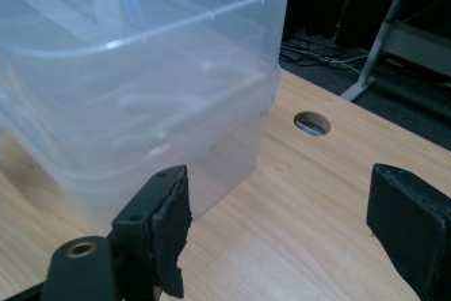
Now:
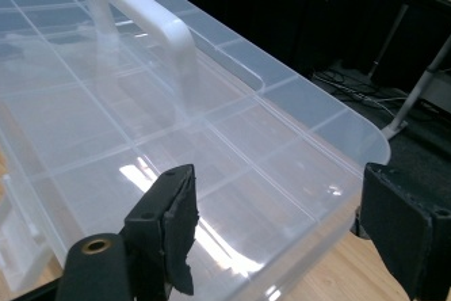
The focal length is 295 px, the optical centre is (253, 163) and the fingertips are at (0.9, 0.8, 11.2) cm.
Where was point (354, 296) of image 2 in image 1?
[305, 177]
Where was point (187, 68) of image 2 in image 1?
out of view
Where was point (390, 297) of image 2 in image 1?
[338, 175]
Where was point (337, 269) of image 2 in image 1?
[289, 159]
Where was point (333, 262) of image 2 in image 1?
[284, 154]
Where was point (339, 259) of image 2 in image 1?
[289, 151]
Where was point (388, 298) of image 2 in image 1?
[336, 176]
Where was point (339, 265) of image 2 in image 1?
[290, 155]
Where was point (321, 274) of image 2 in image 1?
[273, 164]
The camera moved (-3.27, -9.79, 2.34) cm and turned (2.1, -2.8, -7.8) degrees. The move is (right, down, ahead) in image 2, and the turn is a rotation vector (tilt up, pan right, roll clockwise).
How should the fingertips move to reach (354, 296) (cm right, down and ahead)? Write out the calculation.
Match in image 1: (305, 177)
Lens distortion: small
Corrected for the turn = (305, 177) rotated by (-2.1, 2.8, 7.8) degrees = (317, 196)
Disparity in y = 196 - 296 = -100 px
Pixels from centre = 196 - 163 = 33 px
Depth = (focal length × move down - pixels from centre × move ahead) / disparity = (295 × (-9.79) - 33 × 2.34) / (-100) = (-2888.05 - 77.22) / (-100) = -2965.27 / (-100) = 29.7 cm
Right of the camera = (x - centre x) × depth / focal length = (354 - 253) × 29.7 / 295 = 10.2 cm
Down from the camera = (y - centre y) × depth / focal length = (296 - 163) × 29.7 / 295 = 13.4 cm
From the fingertips = (right, down, depth) - fingertips = (10.2, 13.4, 29.7) - (0.9, 0.8, 11.2) = (9.3, 12.6, 18.5) cm
Is that point where the fingertips would close? no
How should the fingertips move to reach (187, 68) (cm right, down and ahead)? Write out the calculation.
Match in image 1: out of view, so can't triangulate
Estimated depth ≈ 19.2 cm
Right of the camera = (x - centre x) × depth / focal length = (187 - 253) × 19.2 / 295 = -4.3 cm
Down from the camera = (y - centre y) × depth / focal length = (68 - 163) × 19.2 / 295 = -6.2 cm
From the fingertips = (right, down, depth) - fingertips = (-4.3, -6.2, 19.2) - (0.9, 0.8, 11.2) = (-5.2, -7.0, 8.0) cm
Is that point where the fingertips would close? no
